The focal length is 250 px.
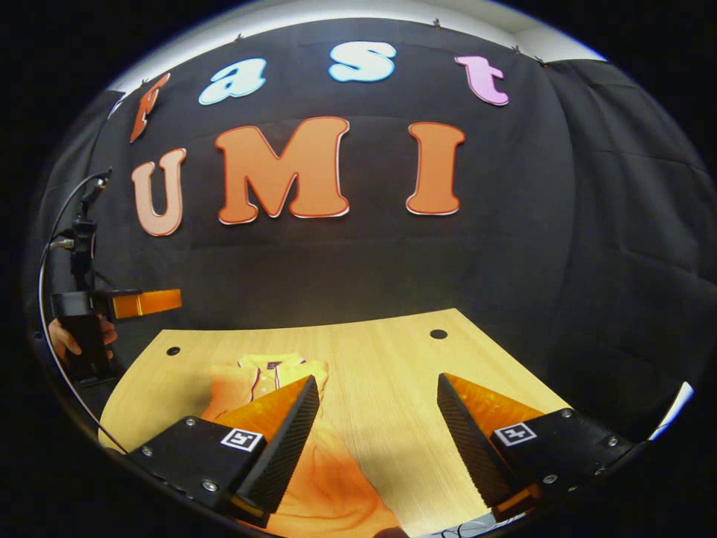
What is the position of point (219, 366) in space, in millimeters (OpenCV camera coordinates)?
(-338, 260, 463)

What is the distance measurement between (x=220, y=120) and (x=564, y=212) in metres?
1.024

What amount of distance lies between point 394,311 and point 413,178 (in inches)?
18.16

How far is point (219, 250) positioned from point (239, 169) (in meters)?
0.259

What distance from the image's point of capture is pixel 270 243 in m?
0.614

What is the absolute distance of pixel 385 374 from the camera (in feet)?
1.552

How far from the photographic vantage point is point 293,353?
567mm

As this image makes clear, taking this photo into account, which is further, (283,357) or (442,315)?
(442,315)

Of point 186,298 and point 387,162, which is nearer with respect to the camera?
point 387,162

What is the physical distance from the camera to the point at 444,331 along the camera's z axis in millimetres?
635

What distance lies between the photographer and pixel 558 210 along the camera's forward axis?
51.3cm

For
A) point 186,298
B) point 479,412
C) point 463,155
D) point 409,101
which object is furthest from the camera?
point 186,298

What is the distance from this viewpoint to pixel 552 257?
55.3 centimetres

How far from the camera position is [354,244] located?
642mm

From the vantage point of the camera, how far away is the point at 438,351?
0.538 metres

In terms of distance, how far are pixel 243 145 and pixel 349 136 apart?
0.276m

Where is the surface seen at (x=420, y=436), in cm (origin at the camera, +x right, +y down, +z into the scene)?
(9.6, 30.9, 29.2)

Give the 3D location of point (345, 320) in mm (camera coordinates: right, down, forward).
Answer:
(-42, 185, 739)

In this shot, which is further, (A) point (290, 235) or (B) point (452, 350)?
(A) point (290, 235)

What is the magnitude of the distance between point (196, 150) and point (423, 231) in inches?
27.92

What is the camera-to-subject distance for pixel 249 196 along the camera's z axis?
0.554 metres

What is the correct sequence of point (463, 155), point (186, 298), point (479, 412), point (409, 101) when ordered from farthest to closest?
1. point (186, 298)
2. point (463, 155)
3. point (409, 101)
4. point (479, 412)

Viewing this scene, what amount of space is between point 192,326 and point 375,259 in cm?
68.7
